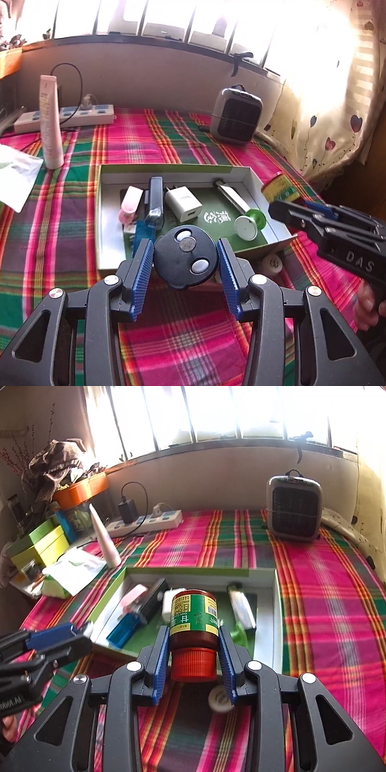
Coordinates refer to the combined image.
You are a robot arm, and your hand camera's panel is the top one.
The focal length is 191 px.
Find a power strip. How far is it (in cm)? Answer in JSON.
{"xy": [66, 117], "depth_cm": 34.5}
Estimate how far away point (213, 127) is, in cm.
43.7
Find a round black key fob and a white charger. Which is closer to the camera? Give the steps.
Round black key fob: pixel (186, 257), depth ≈ 10.9 cm
White charger: pixel (182, 204), depth ≈ 23.4 cm
Comparison: 10.9 < 23.4
Answer: round black key fob
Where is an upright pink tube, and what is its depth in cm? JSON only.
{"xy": [51, 128], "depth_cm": 21.0}
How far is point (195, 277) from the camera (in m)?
0.10
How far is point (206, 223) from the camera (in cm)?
24.8
